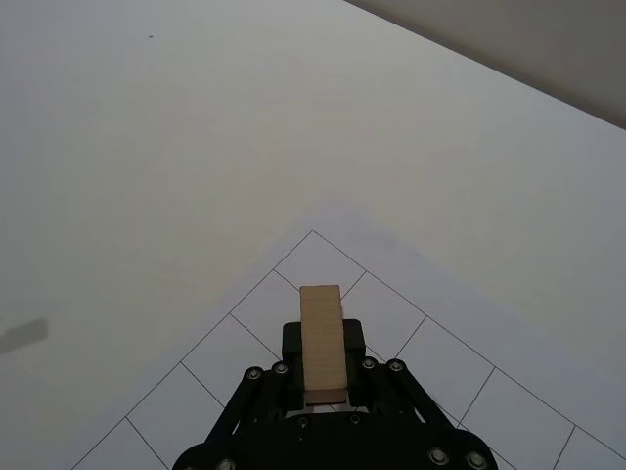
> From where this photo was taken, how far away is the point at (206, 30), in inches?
11.8
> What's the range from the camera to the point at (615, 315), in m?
0.186
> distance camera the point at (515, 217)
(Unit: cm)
21.2
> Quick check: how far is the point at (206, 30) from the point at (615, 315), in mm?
324
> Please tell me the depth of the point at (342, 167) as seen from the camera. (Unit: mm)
233
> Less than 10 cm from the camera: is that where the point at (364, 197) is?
Nope.
